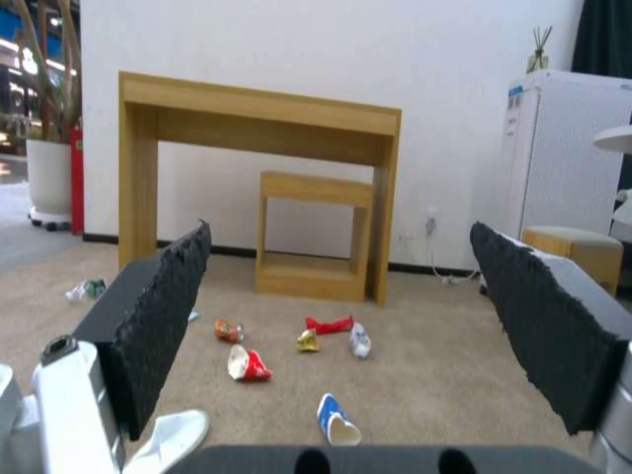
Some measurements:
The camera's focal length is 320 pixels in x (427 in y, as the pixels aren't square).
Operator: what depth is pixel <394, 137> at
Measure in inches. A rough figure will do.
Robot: 61
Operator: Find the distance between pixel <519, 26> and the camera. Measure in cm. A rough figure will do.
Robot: 213
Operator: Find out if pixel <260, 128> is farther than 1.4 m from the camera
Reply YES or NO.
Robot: YES
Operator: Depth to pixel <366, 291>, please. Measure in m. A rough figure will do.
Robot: 1.79
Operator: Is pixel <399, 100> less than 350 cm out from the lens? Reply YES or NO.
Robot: YES
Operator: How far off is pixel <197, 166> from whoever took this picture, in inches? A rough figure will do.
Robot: 83
